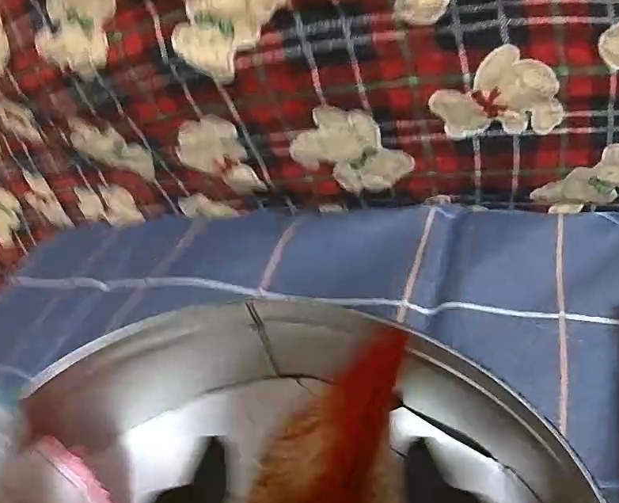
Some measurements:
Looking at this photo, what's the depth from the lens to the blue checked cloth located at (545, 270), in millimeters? 260 millimeters
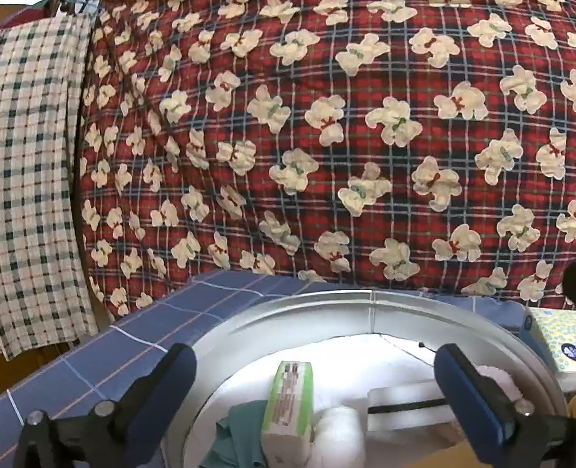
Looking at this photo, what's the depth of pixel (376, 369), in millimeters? 244 millimeters
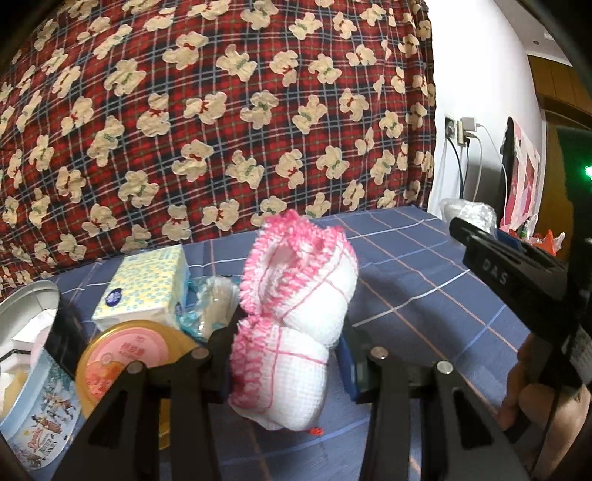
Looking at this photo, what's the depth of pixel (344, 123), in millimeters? 414 millimeters
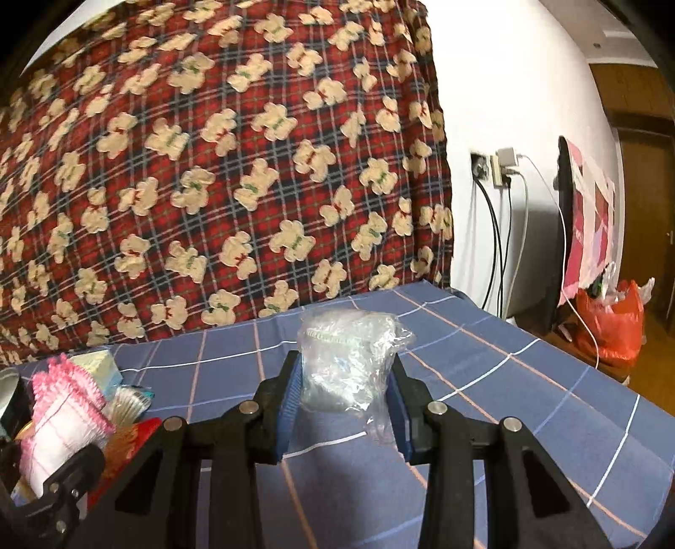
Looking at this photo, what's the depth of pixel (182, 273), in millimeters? 375 millimeters
